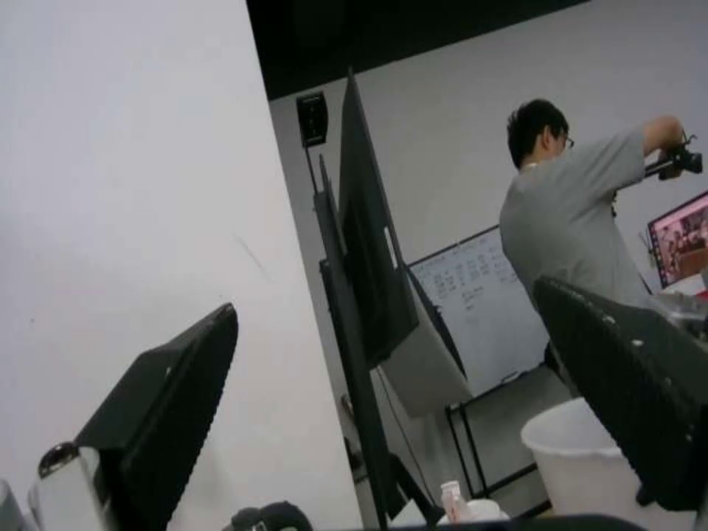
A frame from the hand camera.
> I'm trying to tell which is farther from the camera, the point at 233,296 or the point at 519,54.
the point at 519,54
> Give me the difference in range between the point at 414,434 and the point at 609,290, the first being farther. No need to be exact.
168 cm
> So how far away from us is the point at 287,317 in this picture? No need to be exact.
87 cm
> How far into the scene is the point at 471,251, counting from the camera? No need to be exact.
286 cm
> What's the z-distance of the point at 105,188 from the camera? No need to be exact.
91 cm
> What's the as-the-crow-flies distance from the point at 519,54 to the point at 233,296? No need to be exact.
384 cm
